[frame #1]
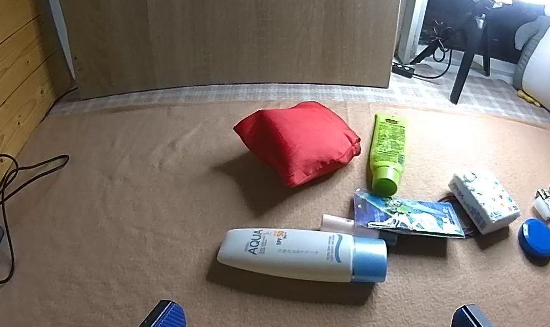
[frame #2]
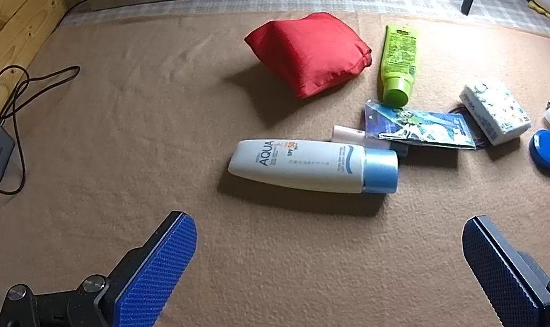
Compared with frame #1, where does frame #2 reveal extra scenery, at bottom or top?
Bottom.

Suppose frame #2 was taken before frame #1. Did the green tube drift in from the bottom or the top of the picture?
The top.

